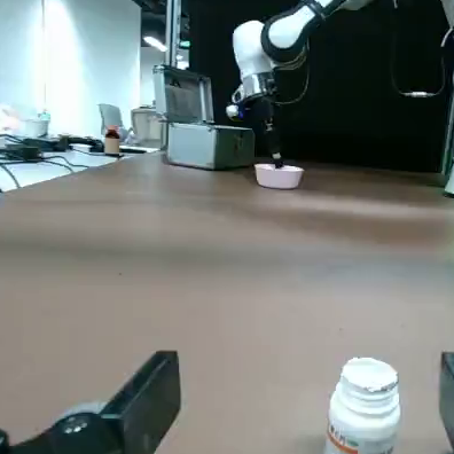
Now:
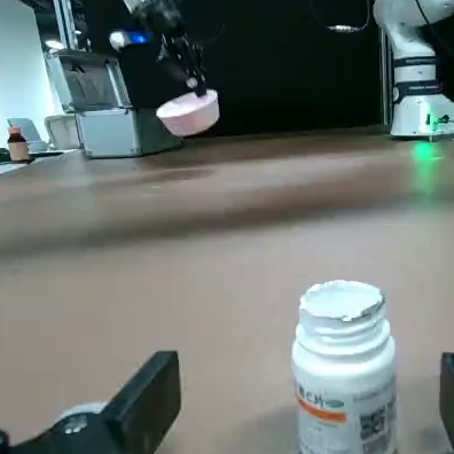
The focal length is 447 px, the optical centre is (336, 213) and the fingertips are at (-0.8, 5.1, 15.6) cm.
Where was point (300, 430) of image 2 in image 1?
out of view
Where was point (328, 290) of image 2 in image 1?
[362, 364]
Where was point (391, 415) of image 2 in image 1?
out of view
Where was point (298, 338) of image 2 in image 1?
[336, 392]
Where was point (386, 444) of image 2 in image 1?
out of view
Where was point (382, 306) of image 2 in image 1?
[395, 385]
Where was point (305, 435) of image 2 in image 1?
out of view
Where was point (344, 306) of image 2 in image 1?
[370, 380]
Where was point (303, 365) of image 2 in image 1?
[336, 412]
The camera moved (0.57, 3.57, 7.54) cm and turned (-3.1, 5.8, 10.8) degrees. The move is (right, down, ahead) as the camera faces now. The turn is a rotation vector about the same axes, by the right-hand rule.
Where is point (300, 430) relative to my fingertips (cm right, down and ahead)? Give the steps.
In image 1: out of view, so can't triangulate
Estimated depth ≈ 14.6 cm
Right of the camera = (x − centre x) × depth / focal length = (300 − 336) × 14.6 / 447 = -1.2 cm
Down from the camera = (y − centre y) × depth / focal length = (430 − 213) × 14.6 / 447 = 7.1 cm
Offset = (right, down, depth) − fingertips = (-1.2, 7.1, 14.6) − (-0.8, 5.1, 15.6) = (-0.4, 2.0, -1.0) cm
Would the fingertips close on that exact spot? no
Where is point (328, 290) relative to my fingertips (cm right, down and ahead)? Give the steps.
In image 1: (362, 364)
Lens distortion: small
With the camera's turn undone = (362, 364) rotated by (3.1, -5.8, -10.8) degrees = (342, 334)
Parallax in y = 334 − 290 = 44 px
Pixels from centre = 334 − 213 = 121 px
Depth = (focal length × move down − pixels from centre × move ahead) / parallax = (447 × 3.57 − 121 × 7.54) / 44 = (1595.79 − 912.34) / 44 = 683.45 / 44 = 15.5 cm
Right of the camera = (x − centre x) × depth / focal length = (328 − 336) × 15.5 / 447 = -0.3 cm
Down from the camera = (y − centre y) × depth / focal length = (290 − 213) × 15.5 / 447 = 2.7 cm
Offset = (right, down, depth) − fingertips = (-0.3, 2.7, 15.5) − (-0.8, 5.1, 15.6) = (0.5, -2.4, -0.1) cm
Would the fingertips close on that exact spot? no
